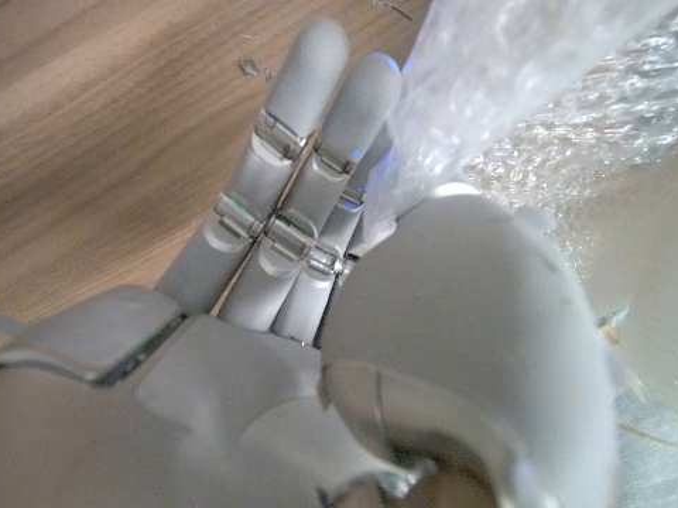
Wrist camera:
Input: what depth is pixel [341, 130] at
[cm] Round it.
Output: 9 centimetres.
Input: Depth-wise, how much farther is pixel [65, 120] than pixel [356, 225], in cm? Round it.
Output: 6 centimetres.
Input: Say how far pixel [65, 120] is from pixel [356, 225]. [cm] Round it.
Output: 18 centimetres.
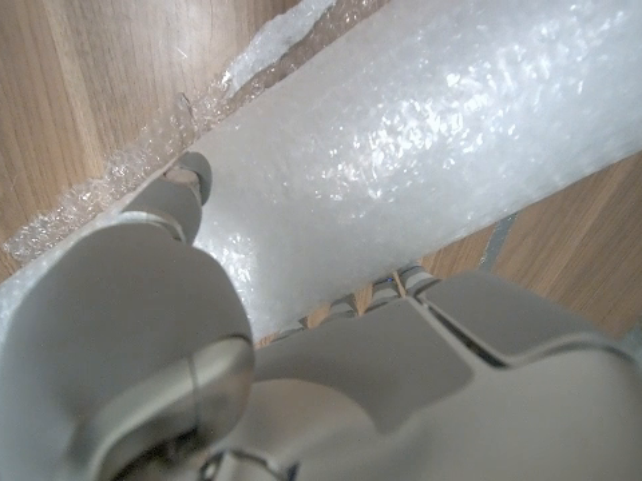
Input: what depth is pixel [170, 46] at
[cm] Round it.
Output: 18 centimetres.
Input: Say how far pixel [6, 229] is from pixel [55, 166]. [cm] Round it.
Output: 7 centimetres.
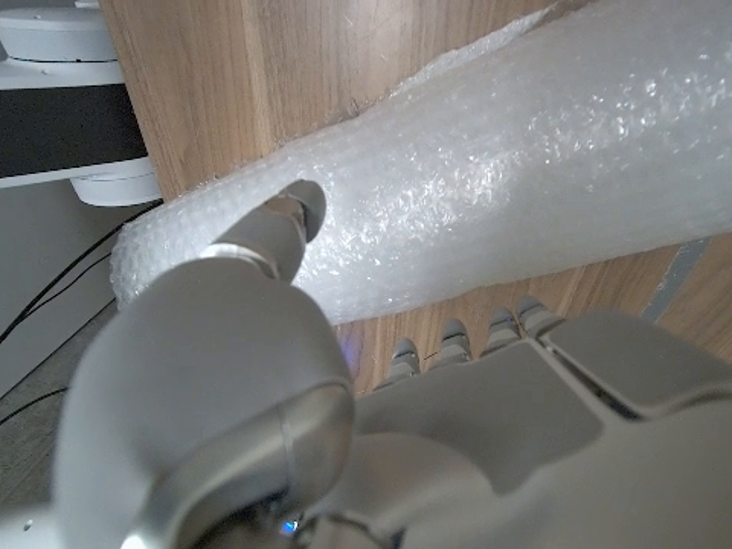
Input: what depth is pixel [424, 124] at
[cm] Round it.
Output: 17 centimetres.
Input: Say how far pixel [385, 134] is from pixel [424, 124]. [cm] Round it.
Output: 2 centimetres.
